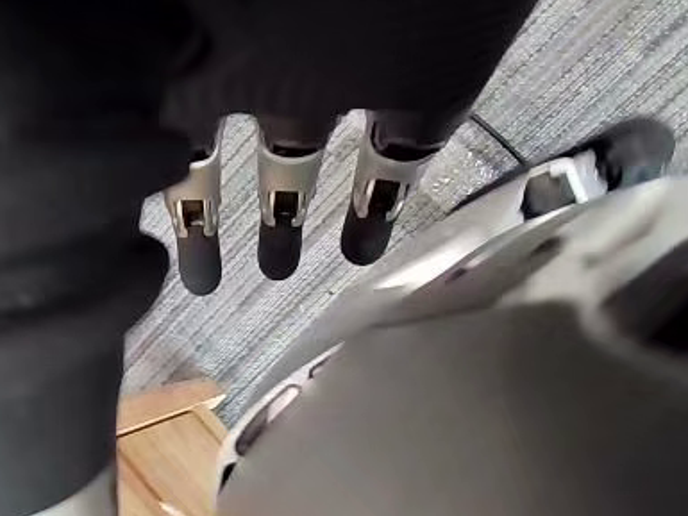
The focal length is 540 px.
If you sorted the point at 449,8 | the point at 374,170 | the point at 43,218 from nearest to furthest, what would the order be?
1. the point at 43,218
2. the point at 449,8
3. the point at 374,170

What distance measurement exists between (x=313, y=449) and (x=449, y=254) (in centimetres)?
7.5

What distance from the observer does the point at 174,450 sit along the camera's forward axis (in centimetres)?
41.9

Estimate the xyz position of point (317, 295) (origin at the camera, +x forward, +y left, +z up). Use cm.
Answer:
(59.1, 2.9, -4.2)

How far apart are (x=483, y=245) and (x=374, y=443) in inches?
2.89

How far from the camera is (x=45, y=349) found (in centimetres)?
4.7

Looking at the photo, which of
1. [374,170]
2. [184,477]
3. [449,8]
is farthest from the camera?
[184,477]

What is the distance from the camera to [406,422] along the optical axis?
0.104 m

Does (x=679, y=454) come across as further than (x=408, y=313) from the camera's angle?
No

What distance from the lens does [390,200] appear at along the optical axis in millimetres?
167

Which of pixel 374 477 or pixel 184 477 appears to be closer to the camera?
pixel 374 477

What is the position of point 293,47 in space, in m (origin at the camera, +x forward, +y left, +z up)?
(0.071, 0.006, 0.026)

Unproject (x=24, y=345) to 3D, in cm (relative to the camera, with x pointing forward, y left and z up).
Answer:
(4.5, 2.9, -0.8)

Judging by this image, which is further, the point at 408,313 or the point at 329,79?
the point at 408,313

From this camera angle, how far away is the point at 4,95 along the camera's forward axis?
1.58 inches

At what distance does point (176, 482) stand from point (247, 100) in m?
0.381

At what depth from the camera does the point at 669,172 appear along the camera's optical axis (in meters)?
0.551

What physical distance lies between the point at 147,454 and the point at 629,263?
382mm

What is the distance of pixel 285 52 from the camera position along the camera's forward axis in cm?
7.1

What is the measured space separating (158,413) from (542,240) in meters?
0.398

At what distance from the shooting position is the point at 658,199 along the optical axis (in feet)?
0.407

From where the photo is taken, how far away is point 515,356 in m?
0.105

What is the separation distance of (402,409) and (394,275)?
0.063 meters
